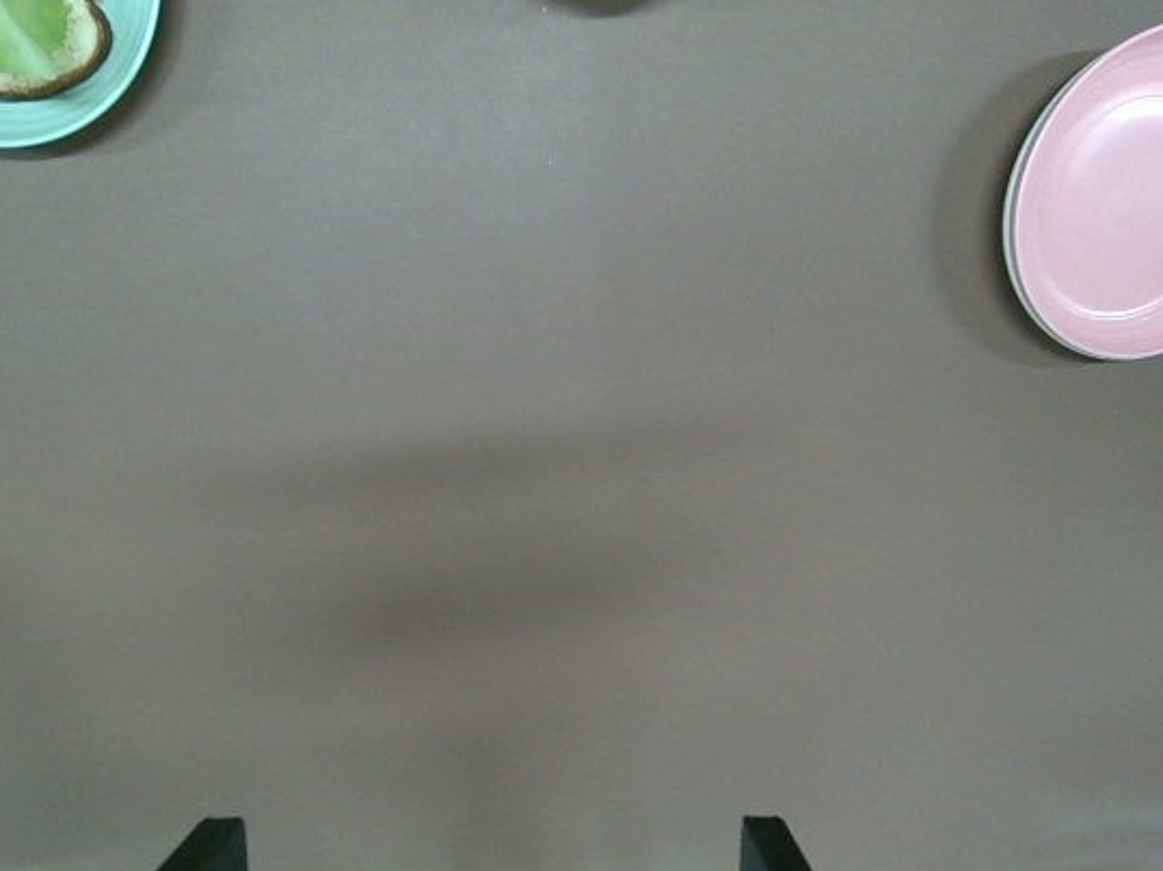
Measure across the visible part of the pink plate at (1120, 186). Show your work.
Real size ~ 18.9 cm
Opposite edges: (1119, 46), (1119, 357)
Apparent size = 357 - 46 = 311 px
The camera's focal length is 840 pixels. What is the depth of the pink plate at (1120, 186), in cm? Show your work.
Depth = focal length * real size / apparent size = 840 * 18.9 / 311 = 51.0 cm
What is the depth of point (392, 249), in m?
0.516
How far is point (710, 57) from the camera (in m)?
0.498
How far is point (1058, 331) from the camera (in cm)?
54.8
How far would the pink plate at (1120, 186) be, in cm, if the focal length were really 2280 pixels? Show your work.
Depth = focal length * real size / apparent size = 2280 * 18.9 / 311 = 138.6 cm
